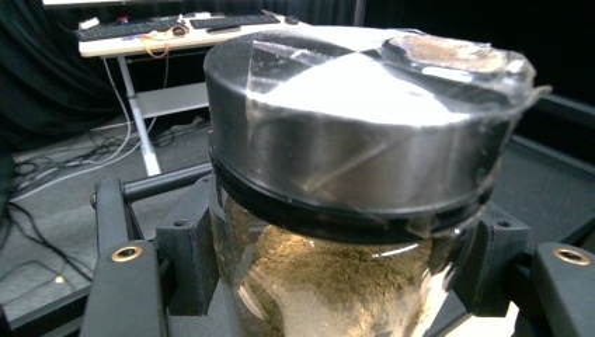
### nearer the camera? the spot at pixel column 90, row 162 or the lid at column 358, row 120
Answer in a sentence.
Comparing how far the spot at pixel column 90, row 162 and the lid at column 358, row 120 are from the camera, the nearer is the lid at column 358, row 120.

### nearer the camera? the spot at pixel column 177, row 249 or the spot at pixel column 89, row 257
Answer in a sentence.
Comparing how far the spot at pixel column 177, row 249 and the spot at pixel column 89, row 257 are from the camera, the nearer is the spot at pixel column 177, row 249.

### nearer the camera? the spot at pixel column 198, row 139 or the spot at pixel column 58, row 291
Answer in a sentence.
Comparing how far the spot at pixel column 198, row 139 and the spot at pixel column 58, row 291 are from the camera, the nearer is the spot at pixel column 58, row 291.

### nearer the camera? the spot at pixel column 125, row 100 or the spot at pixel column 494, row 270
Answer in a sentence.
Comparing how far the spot at pixel column 125, row 100 and the spot at pixel column 494, row 270 are from the camera, the nearer is the spot at pixel column 494, row 270.

